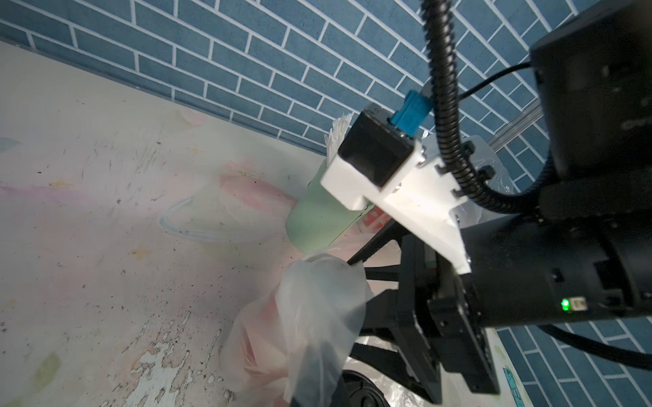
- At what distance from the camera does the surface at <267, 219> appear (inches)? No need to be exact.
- ~17 inches
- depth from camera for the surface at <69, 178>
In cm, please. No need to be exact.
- ~31 centimeters
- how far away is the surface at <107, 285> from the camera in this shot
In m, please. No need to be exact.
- ~0.28 meters
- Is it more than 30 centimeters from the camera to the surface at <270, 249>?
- yes
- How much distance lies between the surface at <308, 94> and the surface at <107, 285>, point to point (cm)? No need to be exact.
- ~50 centimeters
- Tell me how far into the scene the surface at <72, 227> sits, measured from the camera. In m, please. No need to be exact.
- ~0.29 meters
